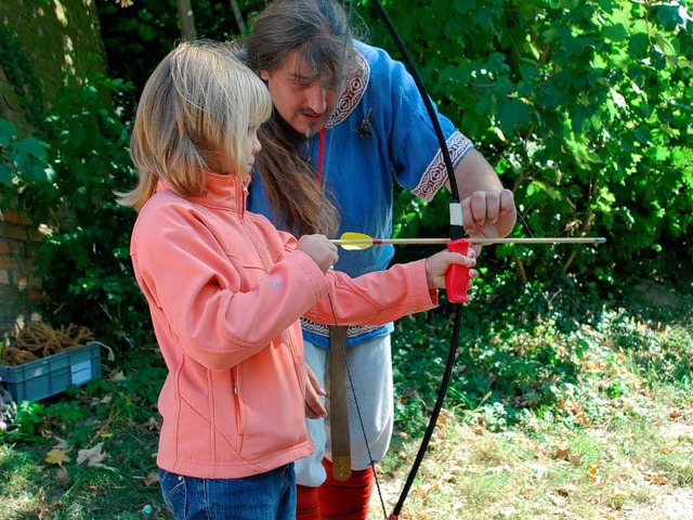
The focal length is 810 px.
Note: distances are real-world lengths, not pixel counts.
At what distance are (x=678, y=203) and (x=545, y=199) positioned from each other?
164cm

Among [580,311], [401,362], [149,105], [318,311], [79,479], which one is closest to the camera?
[149,105]

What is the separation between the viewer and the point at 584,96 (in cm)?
383

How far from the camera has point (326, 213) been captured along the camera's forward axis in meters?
1.96

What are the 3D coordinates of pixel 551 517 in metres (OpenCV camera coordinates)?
(0.76, 0.95, 2.99)

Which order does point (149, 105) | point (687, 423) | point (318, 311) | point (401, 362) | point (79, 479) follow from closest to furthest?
point (149, 105)
point (318, 311)
point (79, 479)
point (687, 423)
point (401, 362)

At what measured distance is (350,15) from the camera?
6.71 ft

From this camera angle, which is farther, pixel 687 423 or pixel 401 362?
pixel 401 362

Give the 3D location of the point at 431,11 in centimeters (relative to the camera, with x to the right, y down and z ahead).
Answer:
(39, -115, 373)

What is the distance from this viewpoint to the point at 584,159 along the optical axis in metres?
4.63

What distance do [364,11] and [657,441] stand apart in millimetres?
2547

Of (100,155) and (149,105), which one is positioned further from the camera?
(100,155)

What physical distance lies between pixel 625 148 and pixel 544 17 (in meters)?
0.91

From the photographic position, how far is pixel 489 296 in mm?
5965

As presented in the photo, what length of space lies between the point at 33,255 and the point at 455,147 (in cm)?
297

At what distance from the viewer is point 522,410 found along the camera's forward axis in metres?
4.04

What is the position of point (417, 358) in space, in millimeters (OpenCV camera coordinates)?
(430, 594, 4883)

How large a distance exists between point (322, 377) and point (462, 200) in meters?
0.61

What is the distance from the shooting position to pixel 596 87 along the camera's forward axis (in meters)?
3.79

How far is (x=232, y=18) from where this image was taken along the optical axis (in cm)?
621

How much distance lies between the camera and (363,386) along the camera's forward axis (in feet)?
7.25

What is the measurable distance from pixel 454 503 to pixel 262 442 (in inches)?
73.5

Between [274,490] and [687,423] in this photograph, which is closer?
[274,490]
